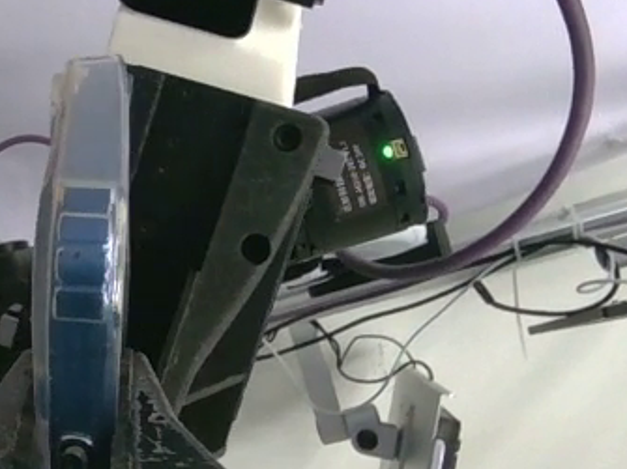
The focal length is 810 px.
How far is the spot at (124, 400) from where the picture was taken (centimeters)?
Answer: 10.8 centimeters
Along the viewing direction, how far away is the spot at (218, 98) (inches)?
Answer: 9.1 inches
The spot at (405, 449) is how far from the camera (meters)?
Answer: 0.846 meters
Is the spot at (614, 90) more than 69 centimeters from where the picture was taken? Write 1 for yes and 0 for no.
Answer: 1
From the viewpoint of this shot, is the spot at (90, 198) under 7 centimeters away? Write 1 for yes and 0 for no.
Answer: 0
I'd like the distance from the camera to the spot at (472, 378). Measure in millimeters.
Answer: 1058 millimeters
